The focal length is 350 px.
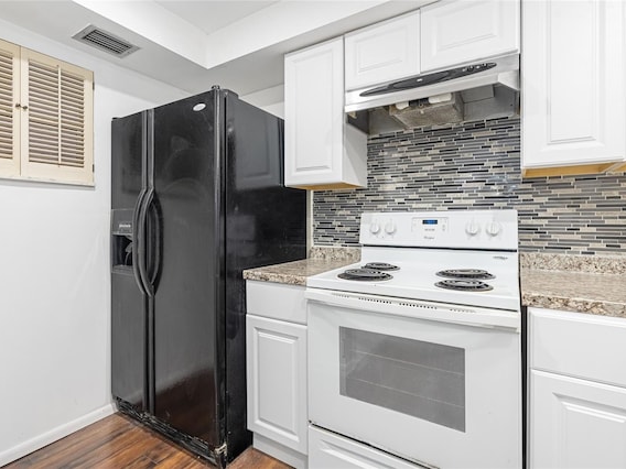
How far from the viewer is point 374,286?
1317 mm

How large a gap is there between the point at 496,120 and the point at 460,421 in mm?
1381

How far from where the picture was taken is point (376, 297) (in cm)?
131

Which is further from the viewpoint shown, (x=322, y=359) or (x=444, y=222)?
(x=444, y=222)

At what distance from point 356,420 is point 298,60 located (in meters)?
1.81

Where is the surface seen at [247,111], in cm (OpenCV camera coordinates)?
(-33, -63, 178)

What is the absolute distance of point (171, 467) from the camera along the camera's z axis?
164 cm

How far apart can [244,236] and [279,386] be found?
742mm

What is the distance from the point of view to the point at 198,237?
1650 millimetres

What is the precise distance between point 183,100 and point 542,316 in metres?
1.78

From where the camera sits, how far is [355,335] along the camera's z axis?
1.40m

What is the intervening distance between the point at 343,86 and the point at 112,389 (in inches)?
86.2

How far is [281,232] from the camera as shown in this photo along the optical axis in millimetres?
2024

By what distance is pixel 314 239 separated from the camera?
231 cm

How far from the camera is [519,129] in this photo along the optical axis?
167 centimetres

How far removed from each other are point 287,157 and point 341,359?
3.70 feet

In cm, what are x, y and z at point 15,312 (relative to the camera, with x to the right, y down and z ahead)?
(-147, 38, 173)

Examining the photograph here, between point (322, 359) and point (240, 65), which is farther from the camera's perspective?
point (240, 65)

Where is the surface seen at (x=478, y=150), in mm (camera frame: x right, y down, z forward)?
(844, -429, 1772)

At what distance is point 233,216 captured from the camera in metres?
1.67
